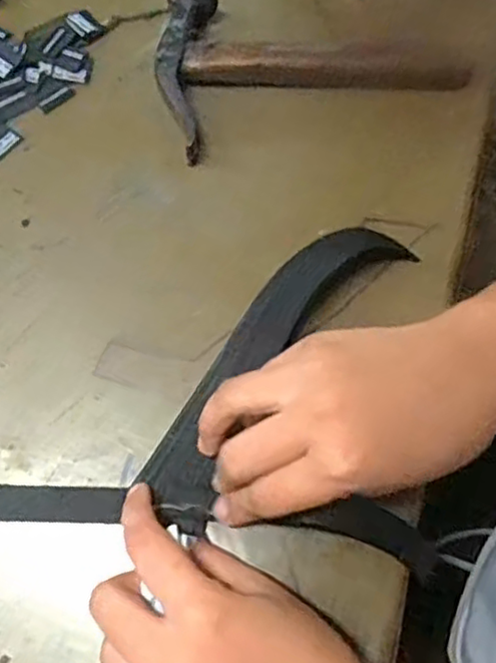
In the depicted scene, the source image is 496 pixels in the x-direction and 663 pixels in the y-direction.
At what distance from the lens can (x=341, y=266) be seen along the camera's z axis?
0.372 m

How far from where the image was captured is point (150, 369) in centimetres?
35.0

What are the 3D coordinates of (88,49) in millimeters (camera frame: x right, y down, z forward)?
(-106, -186, 417)

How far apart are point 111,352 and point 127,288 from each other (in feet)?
0.125

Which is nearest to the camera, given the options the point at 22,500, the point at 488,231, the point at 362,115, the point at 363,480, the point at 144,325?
the point at 363,480

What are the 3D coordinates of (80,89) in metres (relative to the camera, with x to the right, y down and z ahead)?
(-0.108, -0.156, 0.409)

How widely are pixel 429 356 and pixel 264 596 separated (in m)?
0.115

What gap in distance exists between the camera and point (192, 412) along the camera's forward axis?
0.342 metres

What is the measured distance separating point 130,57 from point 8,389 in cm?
22.8

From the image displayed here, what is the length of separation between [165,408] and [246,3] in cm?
28.1

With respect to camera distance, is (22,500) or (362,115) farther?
(362,115)

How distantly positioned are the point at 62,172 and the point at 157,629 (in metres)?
0.256

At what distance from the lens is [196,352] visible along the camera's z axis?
1.160 ft

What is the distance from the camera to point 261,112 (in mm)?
402

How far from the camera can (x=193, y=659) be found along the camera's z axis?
0.249 meters

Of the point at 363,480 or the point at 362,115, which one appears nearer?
the point at 363,480

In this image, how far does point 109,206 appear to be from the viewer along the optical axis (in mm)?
383

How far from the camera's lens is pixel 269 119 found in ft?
1.314

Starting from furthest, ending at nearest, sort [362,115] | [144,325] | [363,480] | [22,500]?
[362,115] → [144,325] → [22,500] → [363,480]

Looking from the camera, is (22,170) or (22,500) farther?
(22,170)

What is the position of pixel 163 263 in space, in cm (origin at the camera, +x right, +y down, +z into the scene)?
(-4.8, -3.9, 37.2)

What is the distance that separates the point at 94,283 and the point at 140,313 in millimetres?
32

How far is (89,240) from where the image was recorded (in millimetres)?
374
